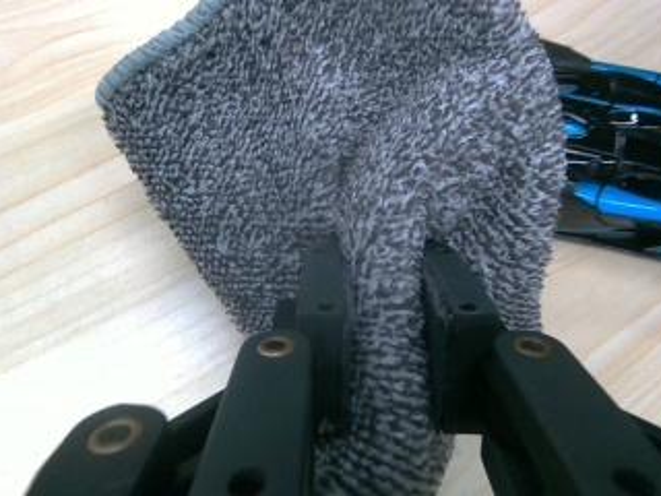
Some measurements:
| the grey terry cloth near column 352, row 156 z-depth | 9.9 centimeters. |
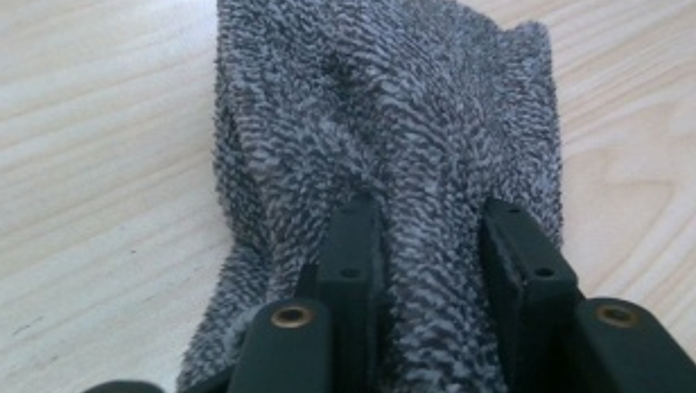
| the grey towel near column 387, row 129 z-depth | 9.7 centimeters. |
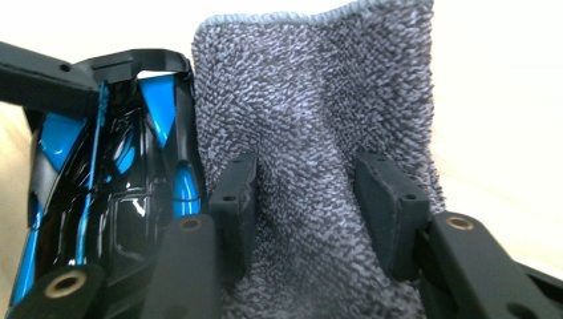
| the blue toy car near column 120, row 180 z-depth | 9.5 centimeters. |
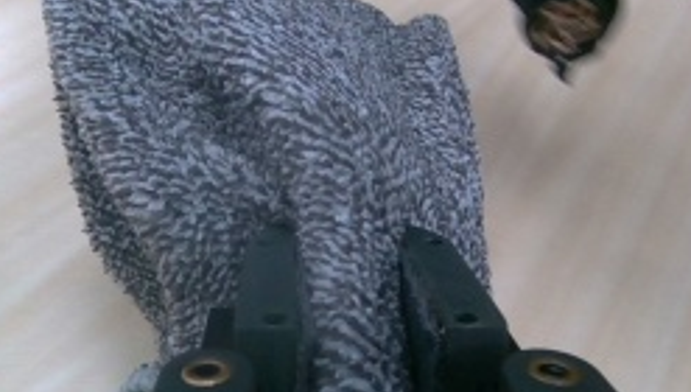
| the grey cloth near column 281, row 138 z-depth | 9.7 centimeters. |
